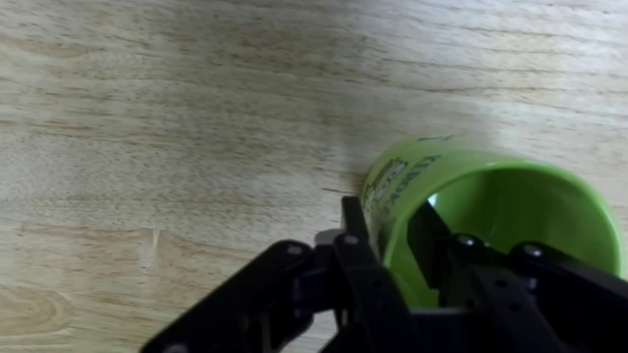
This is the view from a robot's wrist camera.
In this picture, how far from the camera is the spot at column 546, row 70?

21.2 centimeters

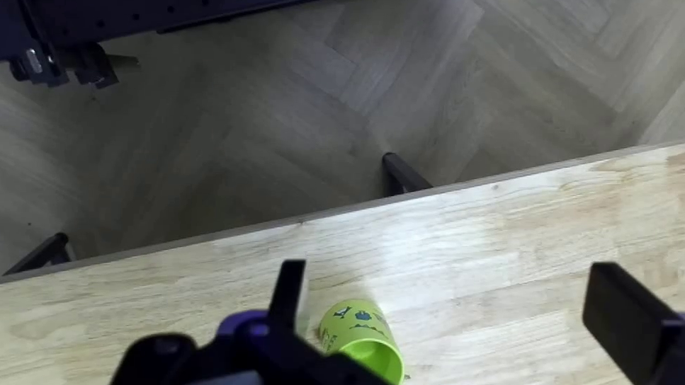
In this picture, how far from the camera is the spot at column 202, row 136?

123.6 centimeters

